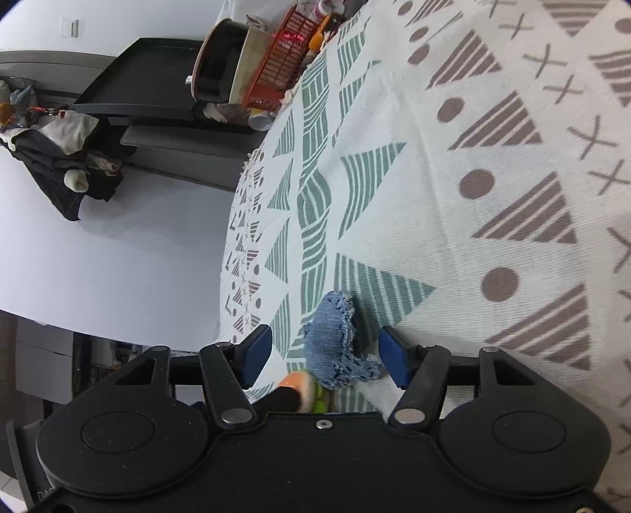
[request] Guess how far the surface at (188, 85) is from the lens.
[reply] 56.1cm or so.
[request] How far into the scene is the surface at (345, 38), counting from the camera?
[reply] Roughly 25.7cm.
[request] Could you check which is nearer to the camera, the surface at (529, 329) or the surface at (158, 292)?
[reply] Closer: the surface at (529, 329)
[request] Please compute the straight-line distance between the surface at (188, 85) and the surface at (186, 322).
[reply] Just about 110.9cm.
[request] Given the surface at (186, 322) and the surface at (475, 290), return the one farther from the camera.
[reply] Farther: the surface at (186, 322)
